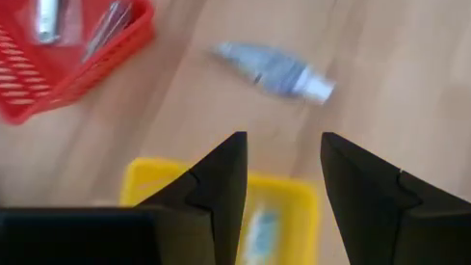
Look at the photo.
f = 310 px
depth at the yellow basket seen at column 284, row 197:
21 cm
depth at the red plastic basket seen at column 34, row 77:
22 cm
up-down alignment to the yellow basket seen at column 284, row 197, tool frame:
down: 8 cm
L/R of the red plastic basket seen at column 34, row 77 w.r.t. gripper:
left
